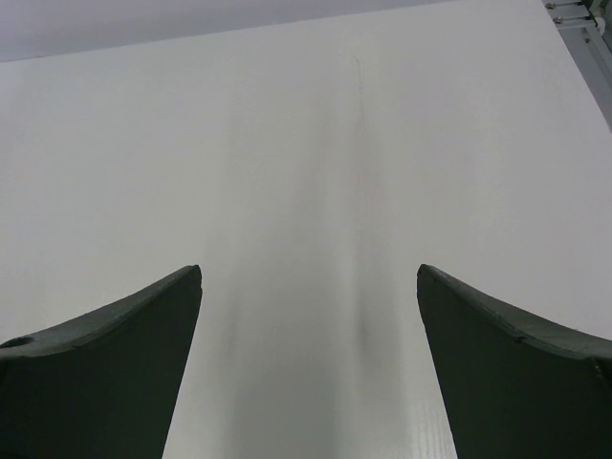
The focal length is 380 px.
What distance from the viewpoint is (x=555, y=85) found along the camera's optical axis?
36.6cm

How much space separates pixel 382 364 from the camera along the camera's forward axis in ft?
0.861

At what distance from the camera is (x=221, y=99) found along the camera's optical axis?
42.3cm

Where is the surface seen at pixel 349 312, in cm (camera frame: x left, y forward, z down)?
(-3.0, 28.4, 6.1)

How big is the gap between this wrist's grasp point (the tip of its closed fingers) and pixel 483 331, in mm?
73

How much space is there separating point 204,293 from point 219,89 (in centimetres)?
25.0

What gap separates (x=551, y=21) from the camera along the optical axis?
1.357ft

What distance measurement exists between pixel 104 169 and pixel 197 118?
113mm

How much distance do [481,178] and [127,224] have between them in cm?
32.8

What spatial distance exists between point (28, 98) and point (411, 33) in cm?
48.7

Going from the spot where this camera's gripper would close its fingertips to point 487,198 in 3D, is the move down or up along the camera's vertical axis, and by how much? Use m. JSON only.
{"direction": "up", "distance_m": 0.045}

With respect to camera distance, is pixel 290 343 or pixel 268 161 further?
pixel 268 161

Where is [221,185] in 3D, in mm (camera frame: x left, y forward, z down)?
(86, 362, -45)

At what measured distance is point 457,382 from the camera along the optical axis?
0.109 metres

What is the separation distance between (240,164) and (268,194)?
0.163 ft

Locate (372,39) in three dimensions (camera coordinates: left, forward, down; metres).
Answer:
(-0.073, 0.440, -0.227)

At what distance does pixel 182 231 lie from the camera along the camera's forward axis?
0.341m

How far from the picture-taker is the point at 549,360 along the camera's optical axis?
6.7cm

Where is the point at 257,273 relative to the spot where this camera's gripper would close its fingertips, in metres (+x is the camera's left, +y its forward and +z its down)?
(0.043, 0.162, 0.017)

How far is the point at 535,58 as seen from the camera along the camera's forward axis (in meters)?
0.388

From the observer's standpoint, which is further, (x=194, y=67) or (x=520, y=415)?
(x=194, y=67)

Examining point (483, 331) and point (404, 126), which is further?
point (404, 126)

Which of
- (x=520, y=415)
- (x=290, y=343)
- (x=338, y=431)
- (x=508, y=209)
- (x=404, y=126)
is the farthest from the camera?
(x=404, y=126)

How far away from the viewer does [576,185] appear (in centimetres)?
30.9

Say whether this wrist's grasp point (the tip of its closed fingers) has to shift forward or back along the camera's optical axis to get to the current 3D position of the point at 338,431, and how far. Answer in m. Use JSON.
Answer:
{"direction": "forward", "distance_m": 0.097}

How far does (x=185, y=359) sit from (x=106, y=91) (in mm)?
448

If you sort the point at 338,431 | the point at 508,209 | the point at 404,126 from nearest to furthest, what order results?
the point at 338,431 → the point at 508,209 → the point at 404,126
